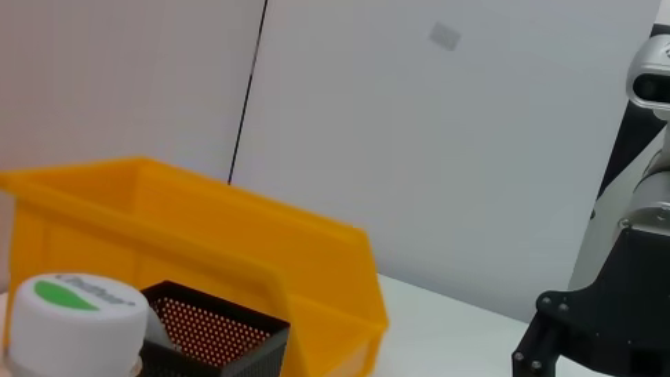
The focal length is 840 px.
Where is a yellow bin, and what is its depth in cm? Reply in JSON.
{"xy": [135, 221], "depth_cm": 47.3}
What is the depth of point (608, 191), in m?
2.571
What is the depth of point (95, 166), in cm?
56.4
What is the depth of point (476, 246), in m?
0.918
